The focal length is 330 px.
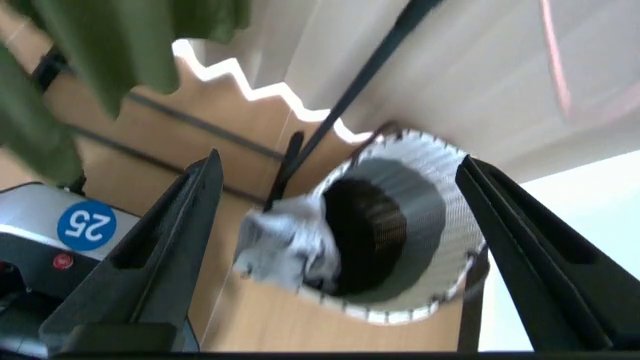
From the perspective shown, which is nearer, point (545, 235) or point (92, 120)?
point (545, 235)

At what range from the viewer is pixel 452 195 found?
80.6 centimetres

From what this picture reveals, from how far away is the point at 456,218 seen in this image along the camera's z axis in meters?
0.791

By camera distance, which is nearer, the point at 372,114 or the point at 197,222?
the point at 197,222

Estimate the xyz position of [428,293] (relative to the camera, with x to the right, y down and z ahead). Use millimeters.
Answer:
(217, 222, 629)

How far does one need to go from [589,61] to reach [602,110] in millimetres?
165

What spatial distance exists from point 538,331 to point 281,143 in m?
0.909

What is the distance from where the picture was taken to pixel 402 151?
2.473ft

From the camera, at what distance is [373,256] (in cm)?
102.0

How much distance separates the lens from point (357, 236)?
40.48 inches

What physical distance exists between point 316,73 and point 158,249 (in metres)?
0.857

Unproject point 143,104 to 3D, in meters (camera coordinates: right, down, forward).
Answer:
(-0.467, -0.203, 0.865)

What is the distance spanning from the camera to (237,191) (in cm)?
92.1

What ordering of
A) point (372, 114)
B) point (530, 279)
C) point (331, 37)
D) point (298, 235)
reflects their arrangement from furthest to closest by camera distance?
point (372, 114) > point (331, 37) > point (298, 235) > point (530, 279)

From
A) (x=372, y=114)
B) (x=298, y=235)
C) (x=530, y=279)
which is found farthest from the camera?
(x=372, y=114)

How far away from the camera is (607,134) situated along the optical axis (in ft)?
2.615

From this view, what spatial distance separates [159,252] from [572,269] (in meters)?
0.133

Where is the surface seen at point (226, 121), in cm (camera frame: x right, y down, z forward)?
(-26.3, -16.9, 93.8)

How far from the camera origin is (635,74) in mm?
656

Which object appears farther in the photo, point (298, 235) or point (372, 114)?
point (372, 114)

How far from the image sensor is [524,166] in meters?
1.031

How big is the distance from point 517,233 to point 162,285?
127mm

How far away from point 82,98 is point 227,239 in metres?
0.519
